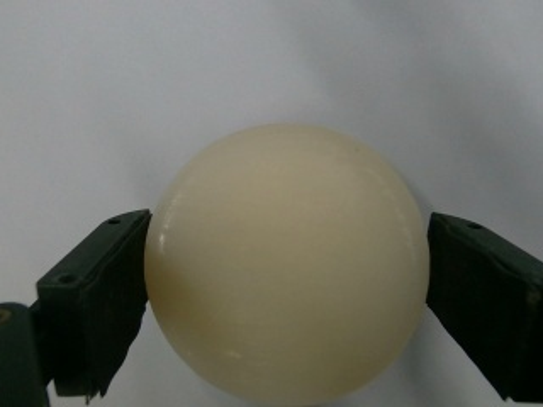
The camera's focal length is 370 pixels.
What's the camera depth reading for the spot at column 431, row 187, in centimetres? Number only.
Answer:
11.3
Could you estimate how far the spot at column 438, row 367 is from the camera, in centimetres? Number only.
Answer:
11.6
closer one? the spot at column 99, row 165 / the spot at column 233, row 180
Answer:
spot at column 233, row 180
